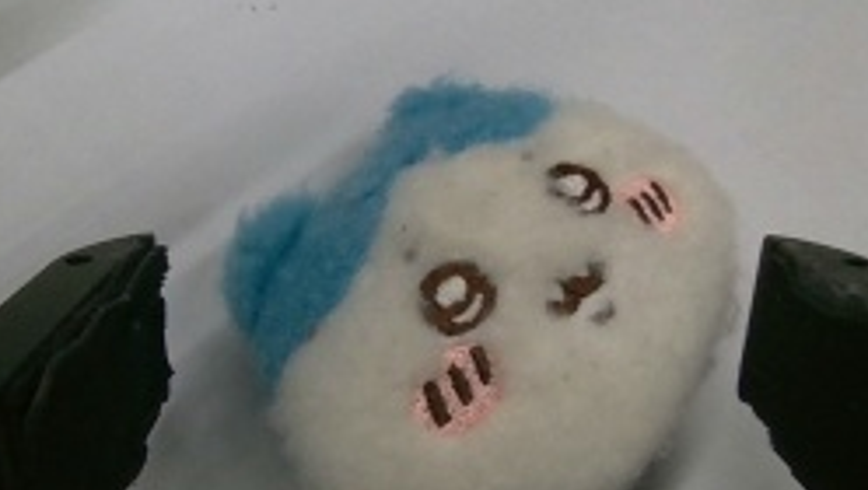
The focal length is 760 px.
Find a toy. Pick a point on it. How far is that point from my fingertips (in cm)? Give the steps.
Where the fingertips would meet: pixel (474, 287), depth ≈ 11.2 cm
Toy: pixel (495, 327), depth ≈ 8.2 cm
Forward = object depth − fingertip depth = 8.2 − 11.2 = -3.0 cm
Right of the fingertips ≈ 0.0 cm
Down from the fingertips ≈ 0.4 cm
Distance = √(forward² + right² + down²) = √((-3.0)² + 0.0² + 0.4²) = 3.0 cm
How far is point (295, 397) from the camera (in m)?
0.085
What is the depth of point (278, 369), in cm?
8.8
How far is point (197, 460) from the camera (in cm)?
10.3
